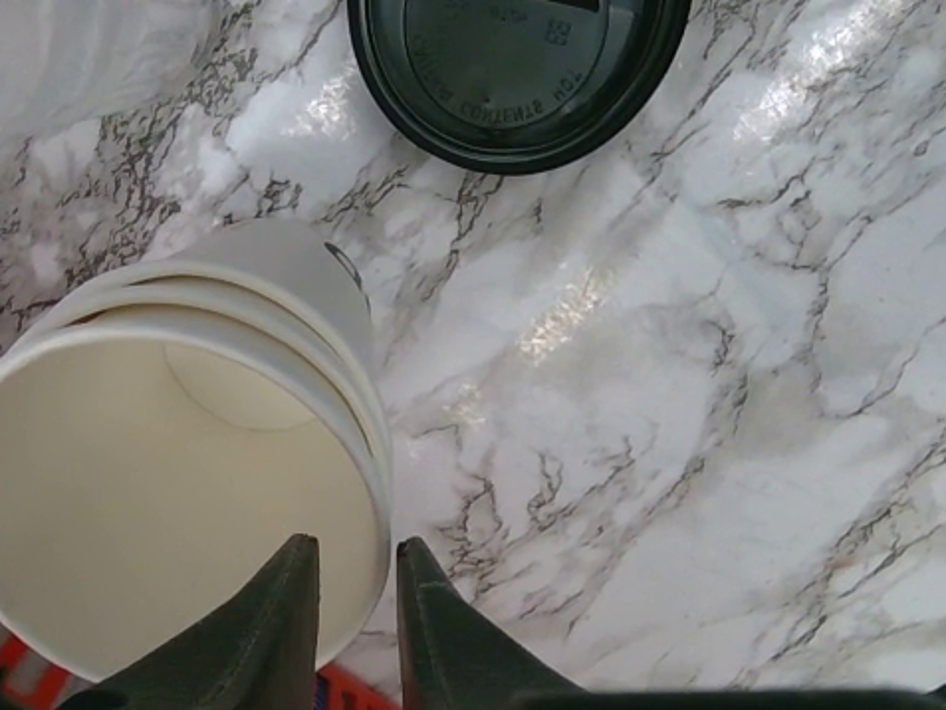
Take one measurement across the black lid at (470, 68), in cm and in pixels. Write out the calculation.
Actual span ≈ 8.6 cm
Endpoints: (361, 68), (665, 68)
Span in pixels = 665 - 361 = 304 px
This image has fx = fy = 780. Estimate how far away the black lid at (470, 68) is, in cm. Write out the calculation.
Depth = focal length × actual span / span in pixels = 780 × 8.6 / 304 = 22.1 cm
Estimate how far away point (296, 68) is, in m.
0.24
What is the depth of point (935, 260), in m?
0.26
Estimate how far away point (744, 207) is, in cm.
25.5
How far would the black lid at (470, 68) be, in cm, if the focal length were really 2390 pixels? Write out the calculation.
Depth = focal length × actual span / span in pixels = 2390 × 8.6 / 304 = 67.6 cm
